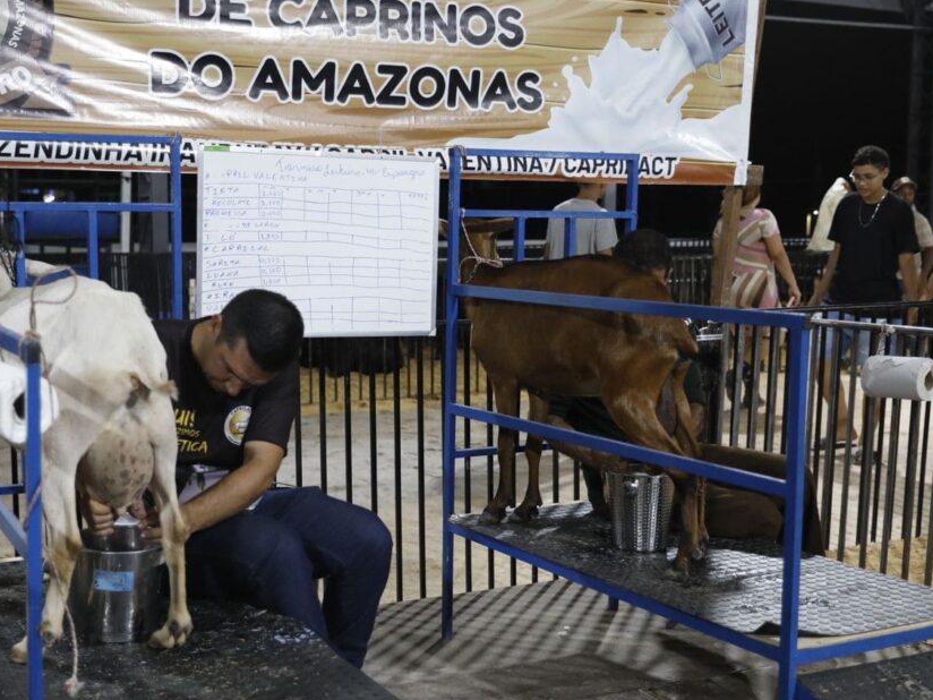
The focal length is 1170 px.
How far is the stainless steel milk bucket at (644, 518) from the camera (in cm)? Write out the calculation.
Endpoints: (639, 472), (639, 554)
Physical size: about 30.5 cm
Size in the image = 554 - 472 = 82 px
Depth = focal length * physical size / size in the image = 1170 * 30.5 / 82 = 435.2 cm
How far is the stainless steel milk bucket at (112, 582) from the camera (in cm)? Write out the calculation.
Endpoints: (121, 520), (121, 645)
Physical size: about 34.4 cm
Size in the image = 645 - 520 = 125 px
Depth = focal length * physical size / size in the image = 1170 * 34.4 / 125 = 322.0 cm
